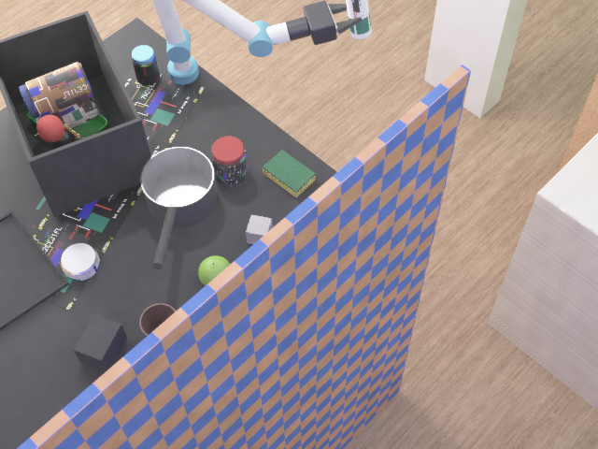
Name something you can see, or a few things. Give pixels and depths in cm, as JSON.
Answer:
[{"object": "jar", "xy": [145, 65], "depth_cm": 222.7}, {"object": "can", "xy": [79, 261], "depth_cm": 197.4}]

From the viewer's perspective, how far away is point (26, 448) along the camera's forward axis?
119.2 centimetres

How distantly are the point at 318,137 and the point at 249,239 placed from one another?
1414 mm

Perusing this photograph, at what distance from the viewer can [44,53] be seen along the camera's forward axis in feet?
7.12

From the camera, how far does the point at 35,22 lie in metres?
3.72

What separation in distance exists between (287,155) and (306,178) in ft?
0.27

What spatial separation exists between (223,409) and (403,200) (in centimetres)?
52.6

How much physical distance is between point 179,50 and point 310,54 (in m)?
1.48

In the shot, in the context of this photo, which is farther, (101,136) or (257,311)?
(101,136)

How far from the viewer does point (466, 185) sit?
3244 mm

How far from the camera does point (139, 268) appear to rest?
2004 millimetres

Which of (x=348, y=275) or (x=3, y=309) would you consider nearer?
(x=348, y=275)

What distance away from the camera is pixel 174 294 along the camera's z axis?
1.97 meters

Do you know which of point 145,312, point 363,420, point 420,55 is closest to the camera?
point 145,312

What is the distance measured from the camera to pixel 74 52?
2.21 meters

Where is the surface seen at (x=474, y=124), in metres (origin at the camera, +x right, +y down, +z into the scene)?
(0.678, -0.385, 3.395)

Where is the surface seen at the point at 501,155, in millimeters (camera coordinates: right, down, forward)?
(765, -260, 3315)

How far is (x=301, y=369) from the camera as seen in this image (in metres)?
1.88
